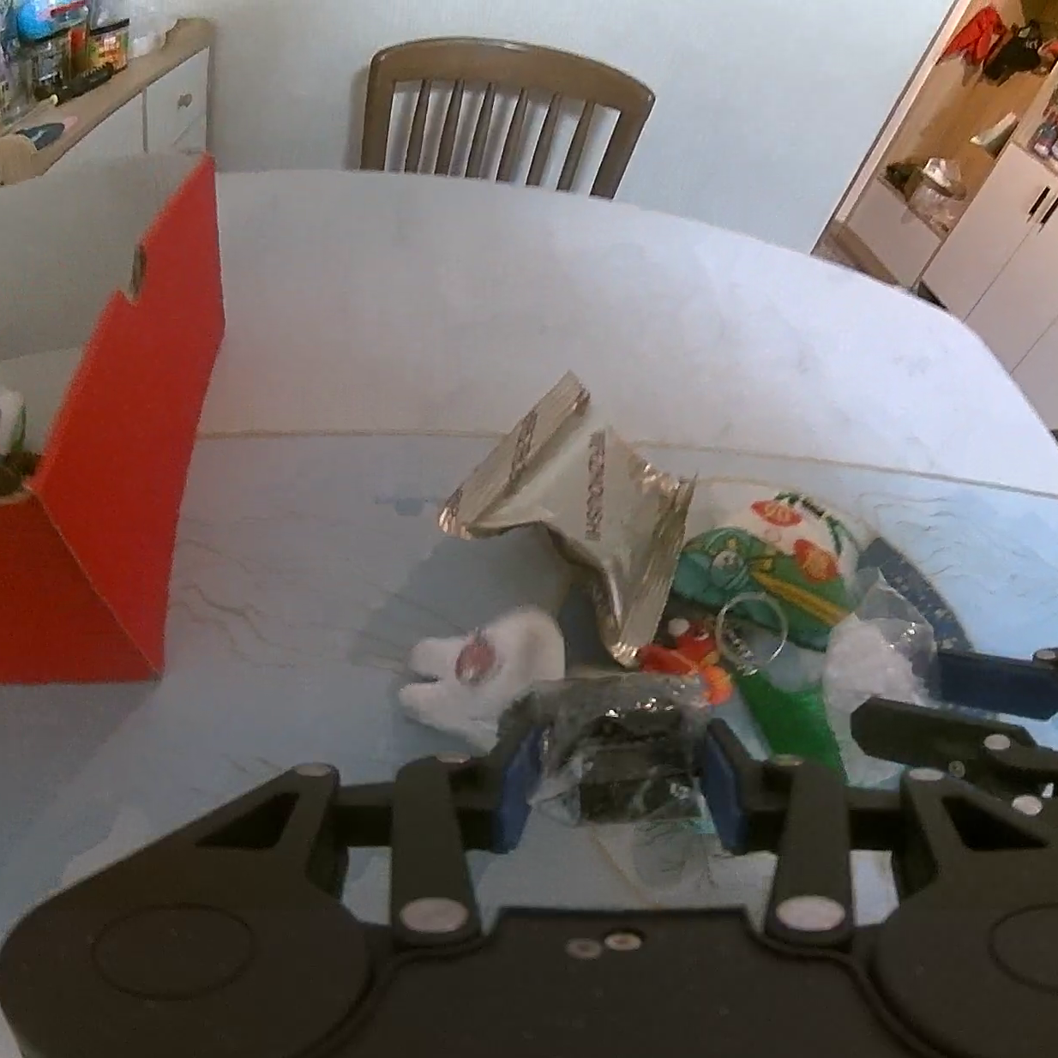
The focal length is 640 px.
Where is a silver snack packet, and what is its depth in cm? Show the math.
Position in the image: (560, 471)
Endpoints: (499, 444), (669, 593)
Size in pixels = sqrt((669 - 499)^2 + (593 - 444)^2) = 226 px
Actual size ≈ 9.1 cm
Distance from the camera = focal length * actual size / size in pixels = 640 * 9.1 / 226 = 25.8 cm
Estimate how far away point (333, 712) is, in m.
0.204
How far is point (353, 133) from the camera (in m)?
0.830
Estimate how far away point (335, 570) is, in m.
0.233
